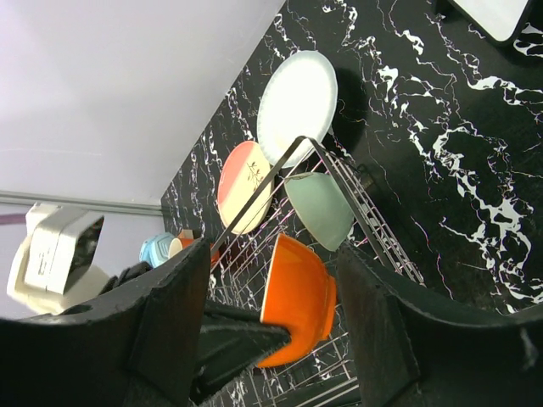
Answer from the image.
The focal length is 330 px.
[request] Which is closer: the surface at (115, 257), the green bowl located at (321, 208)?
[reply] green bowl located at (321, 208)
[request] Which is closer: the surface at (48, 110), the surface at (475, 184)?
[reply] surface at (475, 184)
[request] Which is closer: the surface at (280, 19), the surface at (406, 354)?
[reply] surface at (406, 354)
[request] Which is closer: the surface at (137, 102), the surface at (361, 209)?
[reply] surface at (361, 209)
